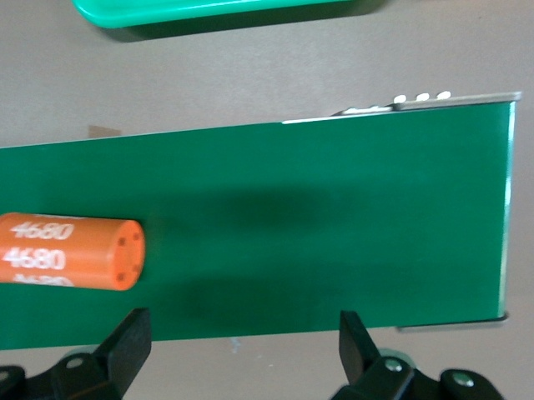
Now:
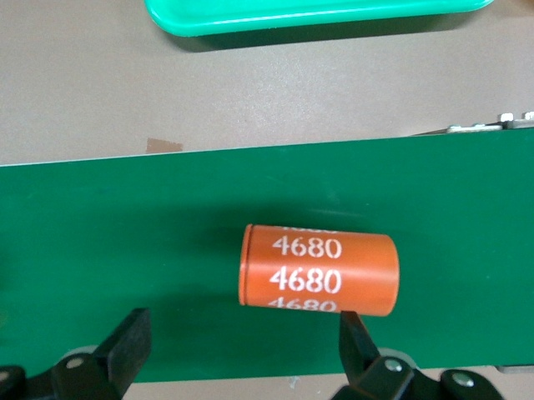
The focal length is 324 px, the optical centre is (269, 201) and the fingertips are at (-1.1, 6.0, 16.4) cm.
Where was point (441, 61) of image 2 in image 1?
[360, 44]
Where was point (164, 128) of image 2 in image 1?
[103, 115]
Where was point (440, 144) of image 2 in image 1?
[335, 126]
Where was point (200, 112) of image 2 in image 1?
[136, 100]
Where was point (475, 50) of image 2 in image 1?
[391, 33]
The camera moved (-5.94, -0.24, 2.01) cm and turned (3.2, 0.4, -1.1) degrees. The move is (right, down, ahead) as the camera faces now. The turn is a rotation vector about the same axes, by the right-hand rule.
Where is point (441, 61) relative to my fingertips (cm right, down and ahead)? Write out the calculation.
In image 1: (360, 44)
Lens distortion: small
Corrected for the turn = (360, 44) rotated by (-3.2, -0.4, 1.1) degrees = (358, 68)
Parallax in x = 358 − 441 = -83 px
Pixels from centre = 358 − 269 = 89 px
Depth = (focal length × move right − pixels from centre × move ahead) ÷ parallax = (324 × (-5.94) − 89 × 2.01) ÷ (-83) = (-1924.56 − 178.89) ÷ (-83) = -2103.45 ÷ (-83) = 25.3 cm
Right of the camera ≈ 13.7 cm
Down from the camera ≈ -11.1 cm
From the fingertips = (right, down, depth) − fingertips = (13.7, -11.1, 25.3) − (-1.1, 6.0, 16.4) = (14.8, -17.1, 8.9) cm
Is that point where the fingertips would close? no
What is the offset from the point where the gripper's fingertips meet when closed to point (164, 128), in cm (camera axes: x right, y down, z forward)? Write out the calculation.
In image 1: (103, 115)
Lens distortion: small
Corrected for the turn = (103, 115) rotated by (-3.2, -0.4, 1.1) degrees = (104, 131)
Parallax in x = 104 − 164 = -60 px
Pixels from centre = 104 − 269 = -165 px
Depth = (focal length × move right − pixels from centre × move ahead) ÷ parallax = (324 × (-5.94) − (-165) × 2.01) ÷ (-60) = (-1924.56 − (-331.65)) ÷ (-60) = -1592.91 ÷ (-60) = 26.5 cm
Right of the camera = (x − centre x) × depth ÷ focal length = (164 − 269) × 26.5 ÷ 324 = -8.6 cm
Down from the camera = (y − centre y) × depth ÷ focal length = (128 − 201) × 26.5 ÷ 324 = -6.0 cm
From the fingertips = (right, down, depth) − fingertips = (-8.6, -6.0, 26.5) − (-1.1, 6.0, 16.4) = (-7.5, -12.0, 10.1) cm
Is that point where the fingertips would close? no
